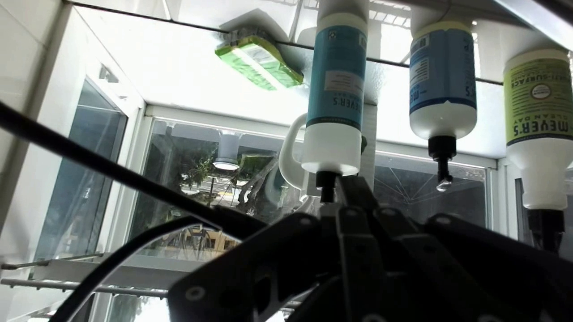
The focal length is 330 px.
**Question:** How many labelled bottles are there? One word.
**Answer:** Three

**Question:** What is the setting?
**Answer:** A white ledge by a window

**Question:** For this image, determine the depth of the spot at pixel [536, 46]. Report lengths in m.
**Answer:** 0.377m from the camera.

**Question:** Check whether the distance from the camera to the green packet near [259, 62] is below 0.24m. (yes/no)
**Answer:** No

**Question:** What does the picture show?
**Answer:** An upside-down view of a window ledge with labelled cleaning bottles and a green packet on it, and a black gripper in front.

